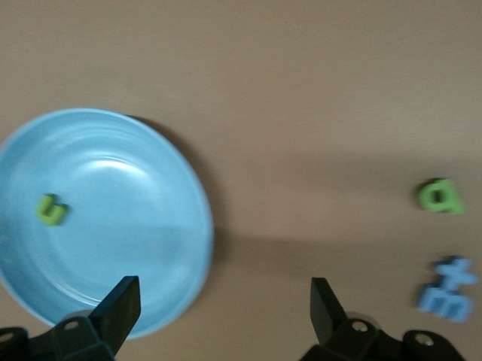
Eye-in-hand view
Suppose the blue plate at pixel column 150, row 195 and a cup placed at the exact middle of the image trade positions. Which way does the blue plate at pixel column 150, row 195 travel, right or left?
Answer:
right
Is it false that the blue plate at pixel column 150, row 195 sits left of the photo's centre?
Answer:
no
